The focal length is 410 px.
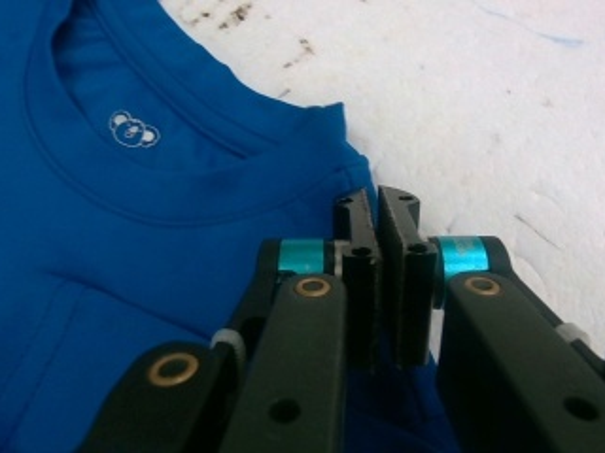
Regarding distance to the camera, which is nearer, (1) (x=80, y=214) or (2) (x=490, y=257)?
(2) (x=490, y=257)

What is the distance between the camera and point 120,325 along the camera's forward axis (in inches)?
4.36

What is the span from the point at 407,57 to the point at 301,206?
7.5cm

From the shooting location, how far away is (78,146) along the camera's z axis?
135mm

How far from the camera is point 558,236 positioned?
0.355 ft

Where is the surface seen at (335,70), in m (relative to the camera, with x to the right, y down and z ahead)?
(0.012, -0.054, 0.141)

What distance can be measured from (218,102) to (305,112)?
1.14 inches

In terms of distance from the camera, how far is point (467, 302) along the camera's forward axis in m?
0.066

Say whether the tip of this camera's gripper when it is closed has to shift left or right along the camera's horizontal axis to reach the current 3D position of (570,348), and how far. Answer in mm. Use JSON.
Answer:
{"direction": "right", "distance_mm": 21}

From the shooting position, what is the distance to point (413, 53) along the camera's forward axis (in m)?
0.140

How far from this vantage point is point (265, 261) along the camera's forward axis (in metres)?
0.086

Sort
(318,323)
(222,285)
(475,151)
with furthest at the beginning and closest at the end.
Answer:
1. (475,151)
2. (222,285)
3. (318,323)

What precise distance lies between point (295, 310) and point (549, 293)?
0.245 feet

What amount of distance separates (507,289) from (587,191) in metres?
0.067

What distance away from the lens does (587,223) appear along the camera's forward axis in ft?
0.356

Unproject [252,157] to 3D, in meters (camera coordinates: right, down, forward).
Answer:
(-0.015, -0.021, 0.125)

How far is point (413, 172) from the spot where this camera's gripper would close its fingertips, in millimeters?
30

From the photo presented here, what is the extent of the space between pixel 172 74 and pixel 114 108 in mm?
22

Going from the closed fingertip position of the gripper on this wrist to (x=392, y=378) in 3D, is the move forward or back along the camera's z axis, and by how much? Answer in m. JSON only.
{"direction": "back", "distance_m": 0.024}

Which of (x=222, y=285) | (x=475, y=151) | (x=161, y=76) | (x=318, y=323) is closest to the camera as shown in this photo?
(x=318, y=323)

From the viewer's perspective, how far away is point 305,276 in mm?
75

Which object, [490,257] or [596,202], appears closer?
[490,257]

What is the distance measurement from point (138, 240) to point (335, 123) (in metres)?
0.064

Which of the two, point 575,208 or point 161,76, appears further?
point 161,76

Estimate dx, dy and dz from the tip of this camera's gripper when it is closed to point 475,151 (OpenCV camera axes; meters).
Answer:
(0.036, -0.029, 0.010)

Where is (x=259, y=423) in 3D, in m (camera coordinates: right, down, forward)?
(-0.005, 0.022, 0.047)

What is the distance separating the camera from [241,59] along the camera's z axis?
14.8cm
